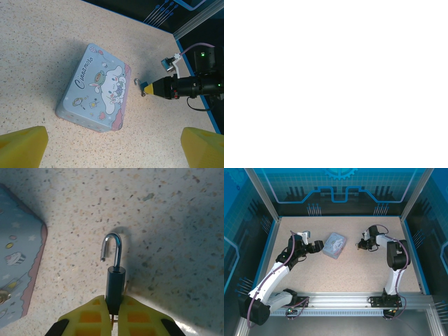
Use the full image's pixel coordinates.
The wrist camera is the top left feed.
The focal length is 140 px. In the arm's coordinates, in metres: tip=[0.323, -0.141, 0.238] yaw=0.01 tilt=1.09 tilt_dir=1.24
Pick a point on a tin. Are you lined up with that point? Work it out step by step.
Tin: at (98, 94)
Going straight down, the gripper lands at: (50, 150)
Error right in the picture: about 0.056 m
Error up in the picture: about 0.102 m
Picture right, in the arm's axes = (cos(yaw), sin(yaw)) = (cos(0.01), sin(0.01)) = (1.000, 0.010)
Picture up, in the arm's axes = (-sin(yaw), cos(yaw)) = (-0.010, 1.000)
Move = error right * picture right + error up * picture up = 0.056 * (1.000, 0.010) + 0.102 * (-0.010, 1.000) = (0.055, 0.103) m
Target = tip + move = (0.323, -0.141) + (0.055, 0.103) = (0.378, -0.038) m
Length of the move = sqrt(0.055^2 + 0.103^2) = 0.117 m
Lined up (within 0.02 m)? 0.117 >= 0.02, so no
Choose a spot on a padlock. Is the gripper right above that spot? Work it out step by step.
Padlock: at (139, 87)
Going straight down, the gripper lands at: (50, 150)
Error right in the picture: about 0.242 m
Error up in the picture: about 0.205 m
Picture right, in the arm's axes = (cos(yaw), sin(yaw)) = (cos(0.01), sin(0.01)) = (1.000, 0.010)
Picture up, in the arm's axes = (-sin(yaw), cos(yaw)) = (-0.010, 1.000)
Move = error right * picture right + error up * picture up = 0.242 * (1.000, 0.010) + 0.205 * (-0.010, 1.000) = (0.240, 0.207) m
Target = tip + move = (0.323, -0.141) + (0.240, 0.207) = (0.563, 0.066) m
Length of the move = sqrt(0.240^2 + 0.207^2) = 0.317 m
Lined up (within 0.02 m)? 0.317 >= 0.02, so no
